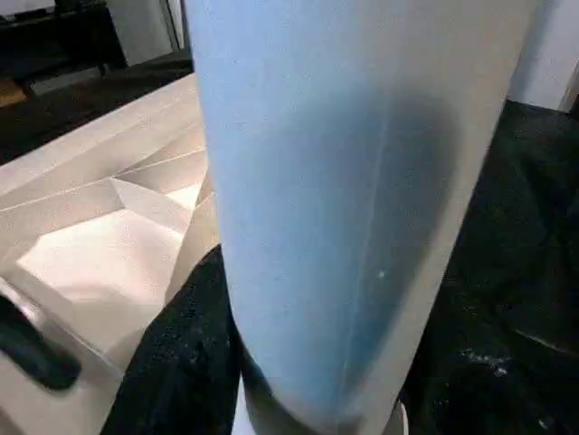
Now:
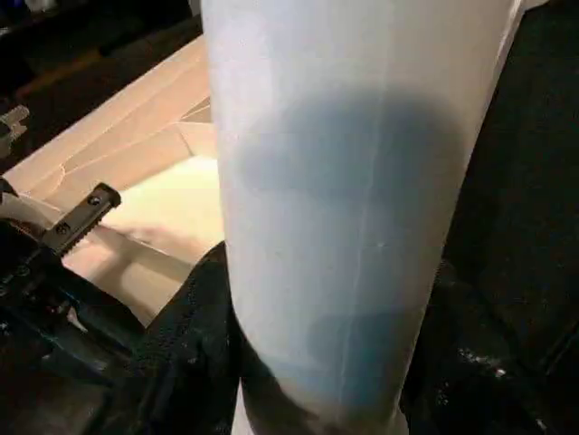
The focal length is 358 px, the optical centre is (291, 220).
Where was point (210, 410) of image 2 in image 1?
on the gripper
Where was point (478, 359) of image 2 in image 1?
on the gripper
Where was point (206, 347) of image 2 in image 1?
on the gripper
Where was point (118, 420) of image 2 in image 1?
on the gripper
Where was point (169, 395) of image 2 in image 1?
on the gripper
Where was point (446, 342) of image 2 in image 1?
on the gripper
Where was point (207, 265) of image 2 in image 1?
on the gripper
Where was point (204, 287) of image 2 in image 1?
on the gripper
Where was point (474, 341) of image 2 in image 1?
on the gripper
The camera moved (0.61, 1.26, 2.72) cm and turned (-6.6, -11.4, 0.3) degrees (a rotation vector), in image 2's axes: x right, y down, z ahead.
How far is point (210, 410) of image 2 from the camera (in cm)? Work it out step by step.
Same point in image 1: it moves with the camera, so can't triangulate
Depth by eye ~ 6.3 cm
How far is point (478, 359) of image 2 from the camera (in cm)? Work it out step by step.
Same point in image 1: it moves with the camera, so can't triangulate
Depth by eye ~ 5.9 cm
